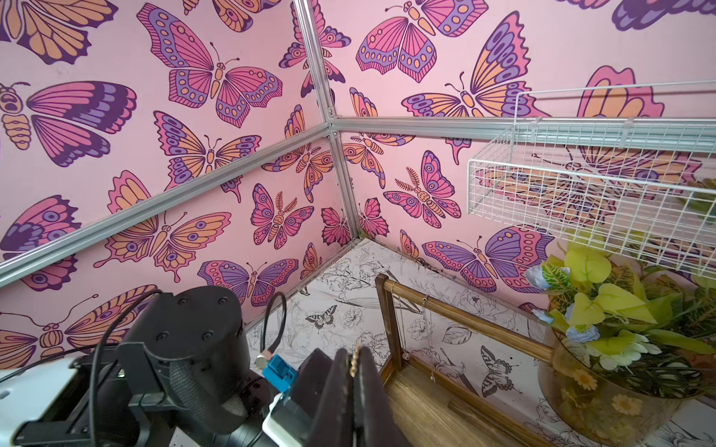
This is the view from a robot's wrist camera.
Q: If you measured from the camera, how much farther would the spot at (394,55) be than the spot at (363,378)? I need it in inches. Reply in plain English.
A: Estimated 18.7 inches.
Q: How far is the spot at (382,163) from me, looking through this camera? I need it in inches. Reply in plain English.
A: About 29.0 inches from the camera.
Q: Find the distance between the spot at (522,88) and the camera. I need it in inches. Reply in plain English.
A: That's 16.6 inches.
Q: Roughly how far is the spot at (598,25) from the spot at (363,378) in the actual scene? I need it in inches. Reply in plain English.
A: Looks like 19.5 inches.
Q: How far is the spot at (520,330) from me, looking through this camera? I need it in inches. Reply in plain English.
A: About 22.2 inches.
